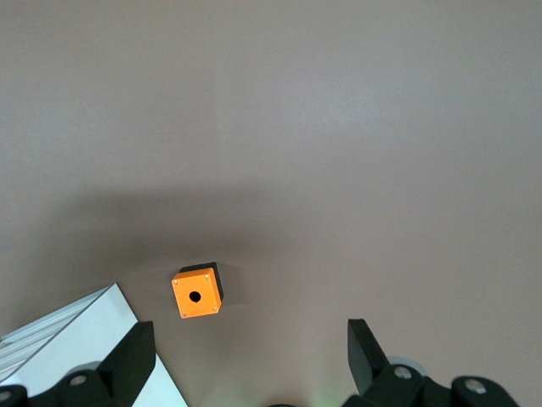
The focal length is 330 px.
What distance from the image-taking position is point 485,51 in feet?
1.846

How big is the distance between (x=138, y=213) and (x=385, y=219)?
47.6cm

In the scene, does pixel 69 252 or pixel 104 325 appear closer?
pixel 104 325

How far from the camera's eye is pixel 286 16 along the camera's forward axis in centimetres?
56.4

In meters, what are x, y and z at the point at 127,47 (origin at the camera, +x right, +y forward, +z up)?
(-0.256, 0.583, 0.278)

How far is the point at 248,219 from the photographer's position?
635 mm

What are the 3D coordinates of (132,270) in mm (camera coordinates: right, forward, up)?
(-281, 663, -136)

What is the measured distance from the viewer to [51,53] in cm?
59.0

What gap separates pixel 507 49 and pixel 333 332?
61.1 cm

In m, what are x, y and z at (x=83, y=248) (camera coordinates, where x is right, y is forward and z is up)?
(-0.376, 0.657, -0.091)

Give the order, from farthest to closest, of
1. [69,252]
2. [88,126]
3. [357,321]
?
[69,252] > [88,126] > [357,321]

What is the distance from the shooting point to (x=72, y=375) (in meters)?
0.106

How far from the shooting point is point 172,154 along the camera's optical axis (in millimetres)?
617

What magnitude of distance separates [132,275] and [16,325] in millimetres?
282

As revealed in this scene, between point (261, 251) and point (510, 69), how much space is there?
1.812 ft

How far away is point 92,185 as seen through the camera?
0.633 m

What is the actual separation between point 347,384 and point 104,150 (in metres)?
0.689

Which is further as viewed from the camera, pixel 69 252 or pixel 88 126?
pixel 69 252

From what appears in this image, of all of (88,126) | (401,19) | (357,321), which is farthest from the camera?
(88,126)

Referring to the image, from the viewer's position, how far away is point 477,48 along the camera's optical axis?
22.13 inches

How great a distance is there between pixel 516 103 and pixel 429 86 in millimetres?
159

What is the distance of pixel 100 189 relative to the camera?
63.4 cm

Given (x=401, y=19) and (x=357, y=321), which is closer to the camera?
(x=357, y=321)
